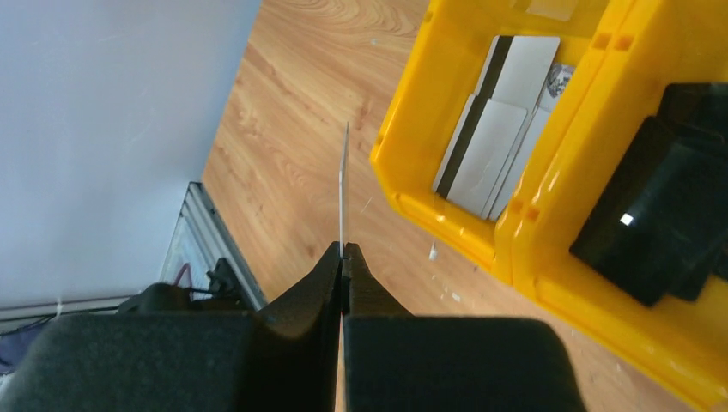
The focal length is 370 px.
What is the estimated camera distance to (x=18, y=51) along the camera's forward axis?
1.557 feet

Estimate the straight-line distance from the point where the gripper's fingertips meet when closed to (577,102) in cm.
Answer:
13.5

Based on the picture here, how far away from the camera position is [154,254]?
0.774 metres

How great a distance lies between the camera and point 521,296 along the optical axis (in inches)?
10.53

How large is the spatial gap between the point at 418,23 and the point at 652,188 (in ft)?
0.797

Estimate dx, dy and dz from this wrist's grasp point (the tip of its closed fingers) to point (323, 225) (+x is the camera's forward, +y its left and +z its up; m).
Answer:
(0.283, 0.038, -0.006)

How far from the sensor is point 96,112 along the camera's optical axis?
22.21 inches

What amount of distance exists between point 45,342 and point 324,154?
1.349 feet

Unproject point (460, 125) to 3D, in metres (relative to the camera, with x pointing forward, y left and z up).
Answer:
(0.304, -0.082, 0.064)

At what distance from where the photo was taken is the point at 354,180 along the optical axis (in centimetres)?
39.9

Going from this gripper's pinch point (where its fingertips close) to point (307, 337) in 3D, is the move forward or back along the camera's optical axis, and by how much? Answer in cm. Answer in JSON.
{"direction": "back", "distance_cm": 10.3}

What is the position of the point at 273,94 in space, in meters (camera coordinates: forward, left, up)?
(0.530, 0.125, 0.157)

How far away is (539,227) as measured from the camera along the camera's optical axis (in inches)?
7.50

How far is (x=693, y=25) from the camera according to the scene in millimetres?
173

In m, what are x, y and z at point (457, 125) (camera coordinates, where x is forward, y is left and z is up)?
(0.305, -0.080, 0.065)

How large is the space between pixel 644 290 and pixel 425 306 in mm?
162

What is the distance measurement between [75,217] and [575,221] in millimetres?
750

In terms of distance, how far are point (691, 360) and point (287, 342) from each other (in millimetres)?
217

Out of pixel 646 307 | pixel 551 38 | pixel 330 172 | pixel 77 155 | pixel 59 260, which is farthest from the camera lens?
pixel 59 260

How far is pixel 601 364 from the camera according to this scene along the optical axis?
0.231m

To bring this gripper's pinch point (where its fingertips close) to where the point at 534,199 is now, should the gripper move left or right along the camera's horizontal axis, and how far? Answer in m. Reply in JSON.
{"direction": "right", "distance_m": 0.096}

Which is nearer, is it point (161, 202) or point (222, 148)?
point (222, 148)

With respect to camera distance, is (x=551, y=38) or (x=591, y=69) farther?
(x=551, y=38)

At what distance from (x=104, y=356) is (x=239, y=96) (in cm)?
62.7

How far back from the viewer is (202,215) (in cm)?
67.8

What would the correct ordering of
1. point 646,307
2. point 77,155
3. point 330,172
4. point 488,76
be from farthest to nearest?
point 77,155 > point 330,172 > point 488,76 > point 646,307

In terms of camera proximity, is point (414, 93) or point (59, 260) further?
point (59, 260)
